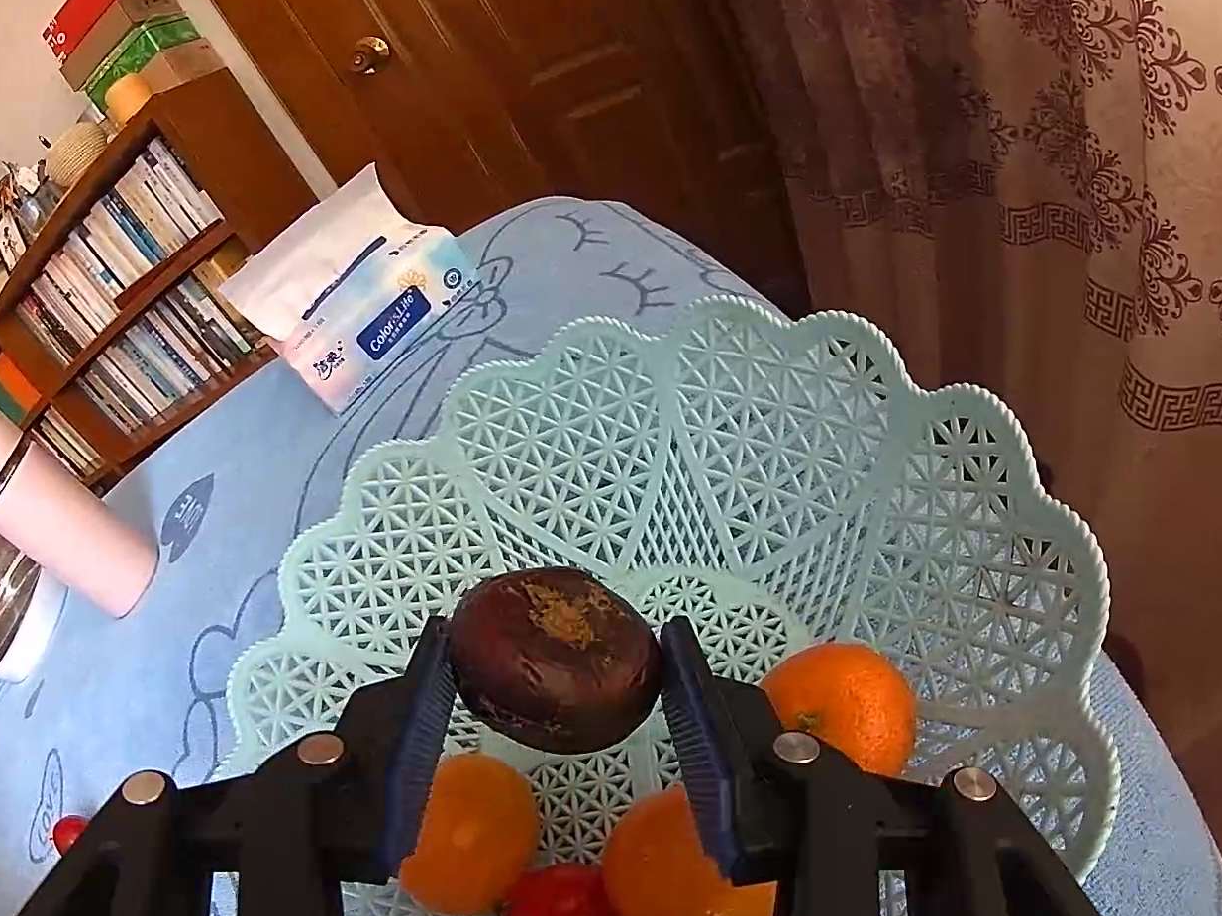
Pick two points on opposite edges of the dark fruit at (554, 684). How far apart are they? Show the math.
Actual size ≈ 3.6 cm
Edges: (554, 567), (554, 752)
Apparent size = 752 − 567 = 185 px
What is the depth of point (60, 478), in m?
0.30
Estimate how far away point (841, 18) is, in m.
0.45
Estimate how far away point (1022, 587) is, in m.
0.10
